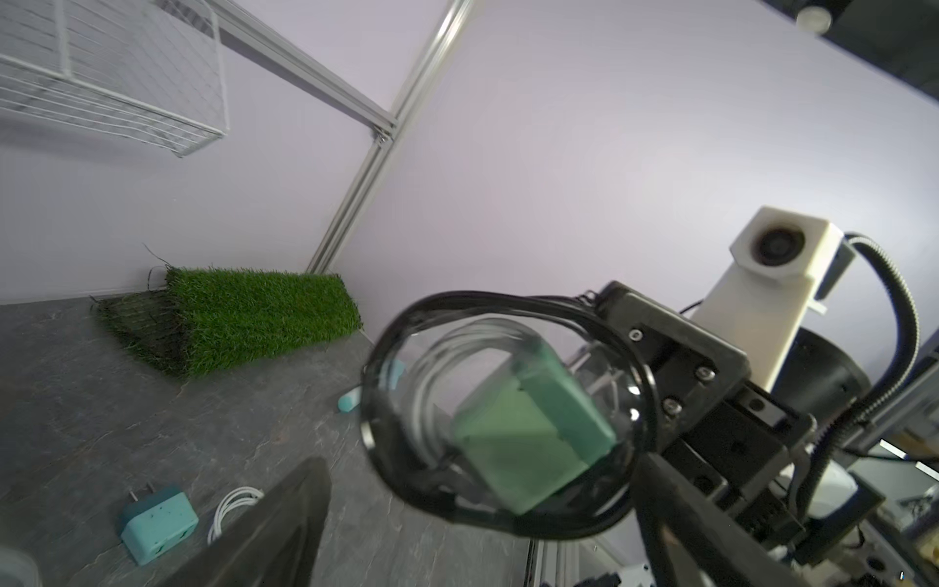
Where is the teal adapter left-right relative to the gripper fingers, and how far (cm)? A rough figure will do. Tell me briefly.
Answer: From here, 28 cm to the left.
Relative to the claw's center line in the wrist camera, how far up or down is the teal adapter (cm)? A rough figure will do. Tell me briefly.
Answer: Should be 22 cm down.
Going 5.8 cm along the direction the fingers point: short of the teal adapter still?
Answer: Yes.
